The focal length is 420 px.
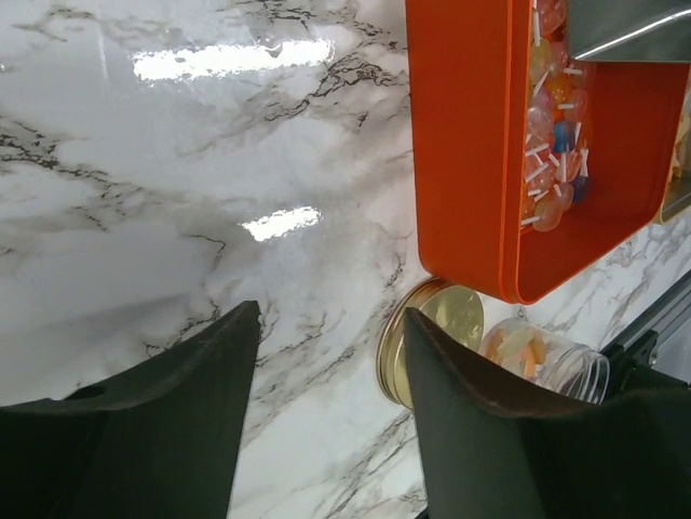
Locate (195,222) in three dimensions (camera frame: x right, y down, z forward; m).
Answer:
(-0.057, -0.016, 0.157)

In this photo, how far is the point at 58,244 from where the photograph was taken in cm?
13.3

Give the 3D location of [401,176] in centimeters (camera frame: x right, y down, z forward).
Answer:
(2.7, -4.4, 21.4)

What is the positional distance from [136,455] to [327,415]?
0.175 metres

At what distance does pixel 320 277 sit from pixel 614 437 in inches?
6.58

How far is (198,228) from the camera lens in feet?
0.520

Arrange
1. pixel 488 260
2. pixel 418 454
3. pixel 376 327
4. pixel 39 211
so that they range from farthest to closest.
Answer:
pixel 418 454 > pixel 376 327 > pixel 488 260 > pixel 39 211

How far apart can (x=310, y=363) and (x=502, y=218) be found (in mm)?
114

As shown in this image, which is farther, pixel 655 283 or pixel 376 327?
pixel 655 283

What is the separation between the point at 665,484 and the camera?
32mm

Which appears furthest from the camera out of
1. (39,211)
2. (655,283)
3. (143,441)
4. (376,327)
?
(655,283)

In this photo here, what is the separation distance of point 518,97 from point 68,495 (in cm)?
17.8

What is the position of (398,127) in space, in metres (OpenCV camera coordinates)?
(0.025, -0.067, 0.205)

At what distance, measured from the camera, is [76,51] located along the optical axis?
0.123 meters

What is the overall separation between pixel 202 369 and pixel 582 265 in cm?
22.2

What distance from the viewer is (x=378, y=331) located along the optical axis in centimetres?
23.4

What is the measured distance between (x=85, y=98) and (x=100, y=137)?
0.012m

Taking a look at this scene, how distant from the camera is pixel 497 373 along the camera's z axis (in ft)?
0.289

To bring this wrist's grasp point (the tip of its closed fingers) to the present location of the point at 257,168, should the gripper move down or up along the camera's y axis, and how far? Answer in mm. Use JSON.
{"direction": "up", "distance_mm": 57}

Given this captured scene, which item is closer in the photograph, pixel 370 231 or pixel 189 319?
pixel 189 319

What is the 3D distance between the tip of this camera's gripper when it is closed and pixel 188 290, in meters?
0.058

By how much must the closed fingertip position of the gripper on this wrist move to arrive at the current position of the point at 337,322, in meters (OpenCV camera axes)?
(0.001, 0.011, 0.065)

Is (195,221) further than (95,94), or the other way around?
(195,221)

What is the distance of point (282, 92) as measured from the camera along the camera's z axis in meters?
0.165

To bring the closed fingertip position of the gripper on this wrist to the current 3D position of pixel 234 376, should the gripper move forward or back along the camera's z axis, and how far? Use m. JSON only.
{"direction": "back", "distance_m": 0.035}

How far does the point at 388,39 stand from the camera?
188 mm

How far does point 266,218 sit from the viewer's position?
6.88 inches
